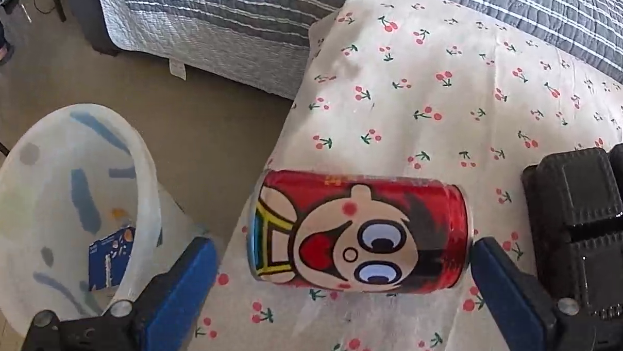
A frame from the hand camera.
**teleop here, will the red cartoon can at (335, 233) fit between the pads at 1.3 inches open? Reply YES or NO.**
NO

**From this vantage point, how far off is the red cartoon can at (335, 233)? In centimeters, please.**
It's 11.1 centimeters away.

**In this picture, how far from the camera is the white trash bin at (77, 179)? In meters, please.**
The depth is 0.235 meters.

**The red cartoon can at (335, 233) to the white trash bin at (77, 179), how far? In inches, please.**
Just about 11.5 inches.

